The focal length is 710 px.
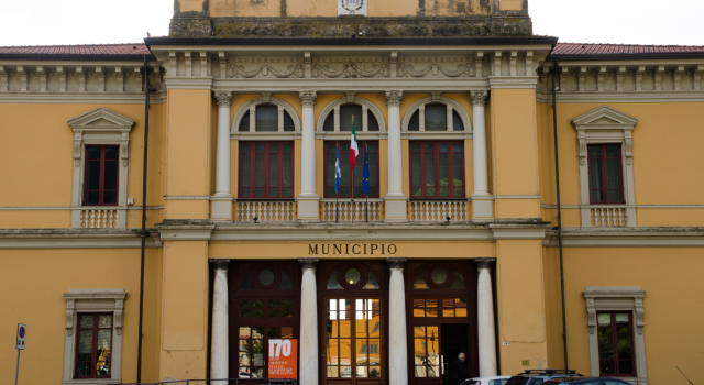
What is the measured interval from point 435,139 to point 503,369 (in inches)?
285

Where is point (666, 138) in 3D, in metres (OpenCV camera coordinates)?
(10.20, -1.77, 23.05)

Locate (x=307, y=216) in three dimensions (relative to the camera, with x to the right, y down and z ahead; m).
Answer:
(-1.35, 0.72, 21.47)

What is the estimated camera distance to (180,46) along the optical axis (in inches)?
843

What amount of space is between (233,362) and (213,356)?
1030mm

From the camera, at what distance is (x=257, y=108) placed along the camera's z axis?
22.5 meters

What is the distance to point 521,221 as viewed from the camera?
69.3 feet

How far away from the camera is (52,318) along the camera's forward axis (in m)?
21.9

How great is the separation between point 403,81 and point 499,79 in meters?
2.97

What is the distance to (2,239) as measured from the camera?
2205 cm

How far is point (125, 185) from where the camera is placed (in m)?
22.7

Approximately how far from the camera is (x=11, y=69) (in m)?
22.8

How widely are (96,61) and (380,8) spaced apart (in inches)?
362

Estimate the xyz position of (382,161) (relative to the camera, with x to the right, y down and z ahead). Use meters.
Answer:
(0.94, -0.98, 22.08)

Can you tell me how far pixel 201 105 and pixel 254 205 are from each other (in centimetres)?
346

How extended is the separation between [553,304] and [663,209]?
468 centimetres

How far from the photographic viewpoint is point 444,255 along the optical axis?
70.2 feet

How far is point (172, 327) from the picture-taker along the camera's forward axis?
20.6 meters
